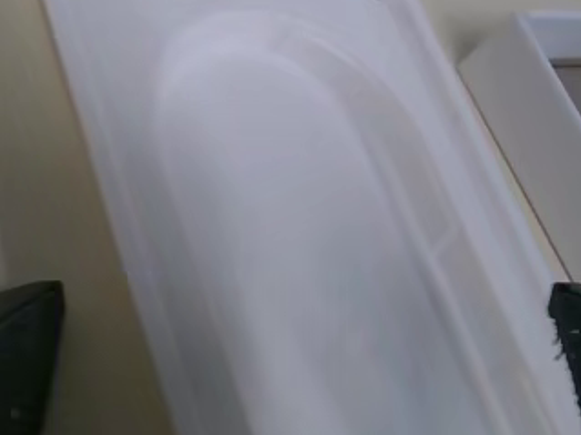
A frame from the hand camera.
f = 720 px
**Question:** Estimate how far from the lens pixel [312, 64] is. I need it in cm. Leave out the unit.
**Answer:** 15.3

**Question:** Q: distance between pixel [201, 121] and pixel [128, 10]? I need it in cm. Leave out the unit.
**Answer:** 2.6

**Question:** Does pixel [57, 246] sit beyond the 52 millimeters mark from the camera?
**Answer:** Yes

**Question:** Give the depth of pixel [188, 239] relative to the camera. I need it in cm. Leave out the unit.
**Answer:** 11.6

